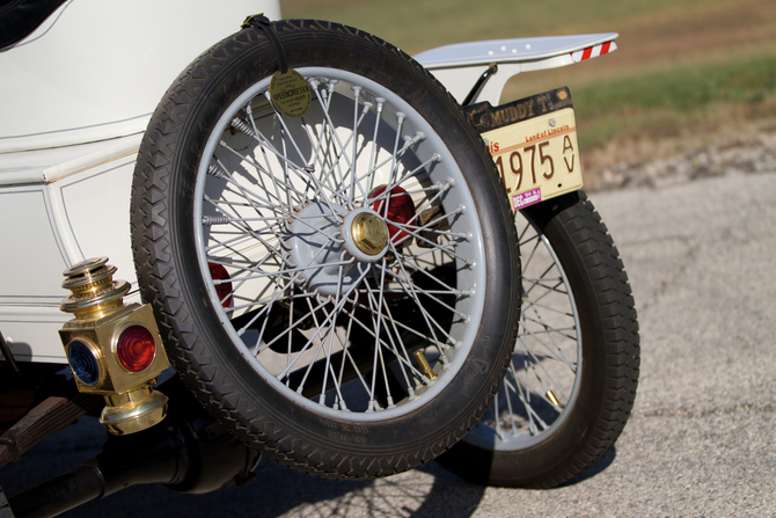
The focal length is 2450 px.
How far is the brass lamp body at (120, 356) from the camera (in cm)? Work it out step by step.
Endpoints: (87, 259), (142, 430)
True size ≈ 25.6 cm
Size in the image = √((142 − 87)² + (430 − 259)²) = 180 px
Distance = focal length × true size ÷ size in the image = 2450 × 25.6 ÷ 180 = 348.4 cm
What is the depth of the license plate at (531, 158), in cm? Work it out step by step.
Endpoints: (481, 137), (573, 109)
True size ≈ 15.4 cm
Size in the image = √((573 − 481)² + (137 − 109)²) = 96 px
Distance = focal length × true size ÷ size in the image = 2450 × 15.4 ÷ 96 = 393.0 cm
